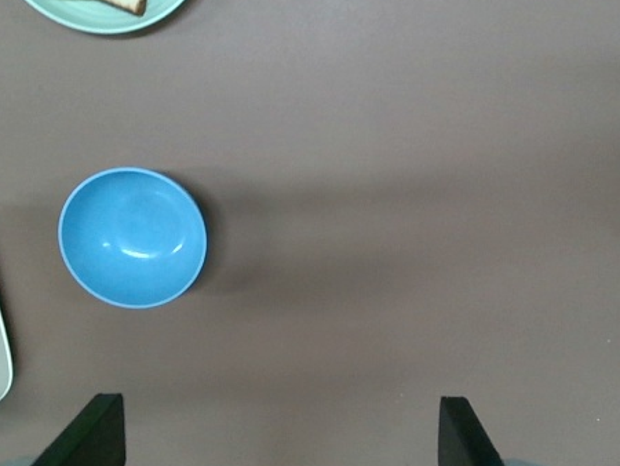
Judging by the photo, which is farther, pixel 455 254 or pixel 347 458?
pixel 347 458

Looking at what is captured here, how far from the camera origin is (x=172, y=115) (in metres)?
0.514

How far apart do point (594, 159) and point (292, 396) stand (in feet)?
1.329

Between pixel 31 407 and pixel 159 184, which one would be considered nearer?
pixel 159 184

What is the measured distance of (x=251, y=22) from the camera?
0.490 metres

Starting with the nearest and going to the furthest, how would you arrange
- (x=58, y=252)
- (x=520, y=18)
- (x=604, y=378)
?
(x=520, y=18) → (x=58, y=252) → (x=604, y=378)

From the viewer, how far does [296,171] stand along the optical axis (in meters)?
0.530

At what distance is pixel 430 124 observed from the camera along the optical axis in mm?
517

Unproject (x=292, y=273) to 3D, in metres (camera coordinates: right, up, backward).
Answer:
(-0.018, -0.042, -0.561)

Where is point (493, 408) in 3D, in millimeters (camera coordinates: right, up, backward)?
(208, -198, -608)

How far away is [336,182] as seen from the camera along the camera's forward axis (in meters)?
0.533

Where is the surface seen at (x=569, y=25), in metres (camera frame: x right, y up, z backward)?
(0.247, 0.197, -0.491)

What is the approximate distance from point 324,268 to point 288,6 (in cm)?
26.0

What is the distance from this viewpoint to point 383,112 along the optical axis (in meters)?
0.514

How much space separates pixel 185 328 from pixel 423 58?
369 mm

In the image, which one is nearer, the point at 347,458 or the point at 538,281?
the point at 538,281

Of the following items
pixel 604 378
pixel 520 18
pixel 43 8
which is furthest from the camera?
pixel 604 378

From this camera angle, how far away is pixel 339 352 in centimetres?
58.7

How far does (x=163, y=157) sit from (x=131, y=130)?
4.0 centimetres

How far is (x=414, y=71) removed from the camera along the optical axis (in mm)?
503

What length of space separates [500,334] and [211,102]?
390mm

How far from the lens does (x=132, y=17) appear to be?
18.72 inches

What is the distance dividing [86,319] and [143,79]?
26.1 centimetres
